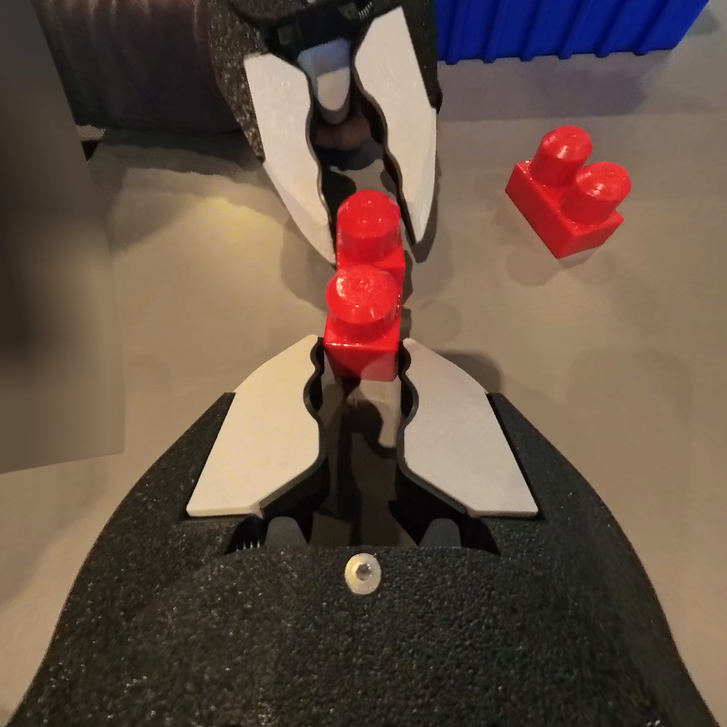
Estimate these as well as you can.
pixel column 620, row 44 range from camera:
26 cm
depth at pixel column 294, row 161:
14 cm
range pixel column 455, row 390 to pixel column 633, row 533:
11 cm
depth of pixel column 663, row 58:
26 cm
additional distance pixel column 633, row 533 beyond pixel column 455, row 390:
3 cm
lens-to-pixel column 442, row 271 distance:
18 cm
pixel column 294, row 459 distance from viewpoint:
7 cm
